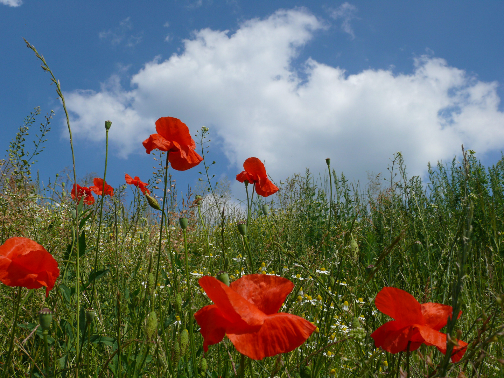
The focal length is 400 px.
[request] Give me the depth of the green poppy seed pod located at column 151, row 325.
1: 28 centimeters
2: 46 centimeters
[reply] 1
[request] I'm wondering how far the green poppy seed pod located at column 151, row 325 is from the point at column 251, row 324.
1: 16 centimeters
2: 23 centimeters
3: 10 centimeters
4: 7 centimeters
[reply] 3
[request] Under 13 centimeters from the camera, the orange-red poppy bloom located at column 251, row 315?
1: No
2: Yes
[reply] 1
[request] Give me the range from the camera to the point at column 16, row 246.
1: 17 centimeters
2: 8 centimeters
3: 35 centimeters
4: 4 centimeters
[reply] 3
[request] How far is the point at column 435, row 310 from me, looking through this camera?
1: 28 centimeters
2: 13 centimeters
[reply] 1
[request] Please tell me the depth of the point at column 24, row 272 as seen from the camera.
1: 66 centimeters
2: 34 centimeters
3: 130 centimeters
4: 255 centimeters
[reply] 2
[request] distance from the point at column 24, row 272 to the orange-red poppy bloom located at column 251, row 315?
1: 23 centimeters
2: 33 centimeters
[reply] 1
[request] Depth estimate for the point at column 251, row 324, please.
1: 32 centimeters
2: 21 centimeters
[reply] 2
